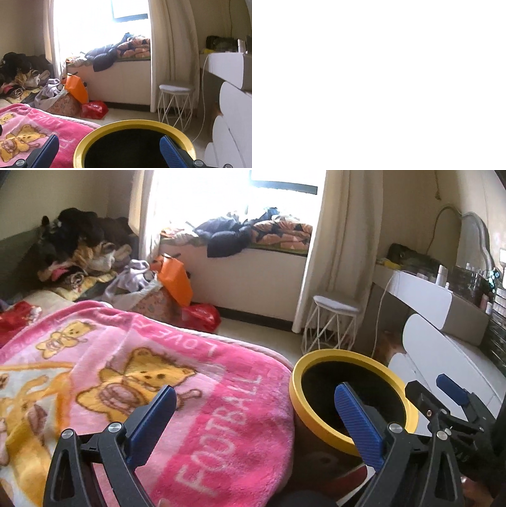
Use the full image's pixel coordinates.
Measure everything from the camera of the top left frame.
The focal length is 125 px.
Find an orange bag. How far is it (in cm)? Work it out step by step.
Position in the image: (76, 88)
Edge pixels: (66, 77), (89, 98)
Size in pixels = √((89 - 66)² + (98 - 77)²) = 31 px
Actual size ≈ 42.3 cm
Distance from the camera = focal length × actual size / size in pixels = 125 × 42.3 / 31 = 170.6 cm
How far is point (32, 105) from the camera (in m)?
1.53
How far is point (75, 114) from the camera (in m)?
1.67
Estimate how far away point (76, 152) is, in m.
0.25
